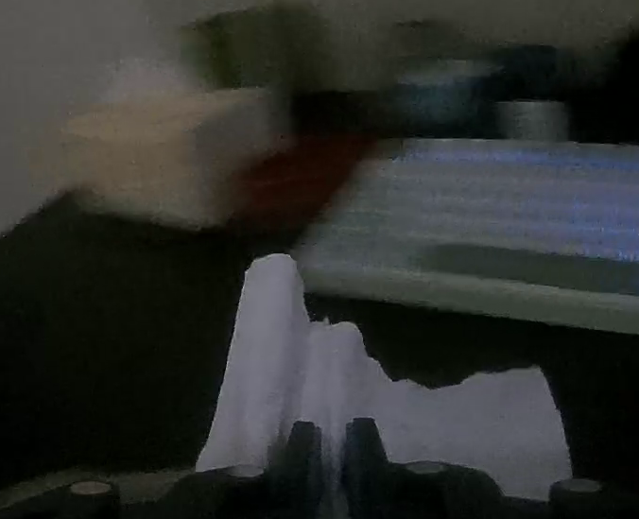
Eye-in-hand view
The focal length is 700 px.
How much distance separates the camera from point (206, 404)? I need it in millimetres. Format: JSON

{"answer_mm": 334}

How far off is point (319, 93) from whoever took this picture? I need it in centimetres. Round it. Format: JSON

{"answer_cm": 69}

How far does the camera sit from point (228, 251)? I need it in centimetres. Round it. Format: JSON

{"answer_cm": 45}

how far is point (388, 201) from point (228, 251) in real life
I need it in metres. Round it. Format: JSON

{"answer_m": 0.11}

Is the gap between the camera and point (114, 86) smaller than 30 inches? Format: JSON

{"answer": true}

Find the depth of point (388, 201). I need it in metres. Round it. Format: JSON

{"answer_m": 0.41}

